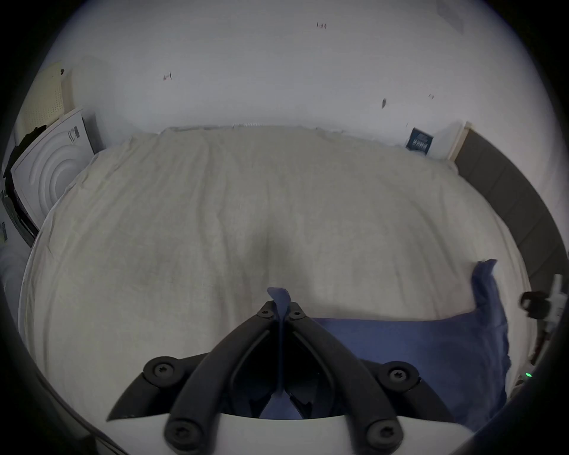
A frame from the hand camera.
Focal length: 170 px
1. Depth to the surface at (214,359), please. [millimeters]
around 47 millimeters
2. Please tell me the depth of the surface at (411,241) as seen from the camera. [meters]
around 0.261 meters
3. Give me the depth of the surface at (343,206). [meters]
around 0.316 meters
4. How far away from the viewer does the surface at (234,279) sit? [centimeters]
around 22.2 centimeters
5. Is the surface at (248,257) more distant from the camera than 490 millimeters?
no
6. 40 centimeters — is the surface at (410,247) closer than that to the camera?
yes
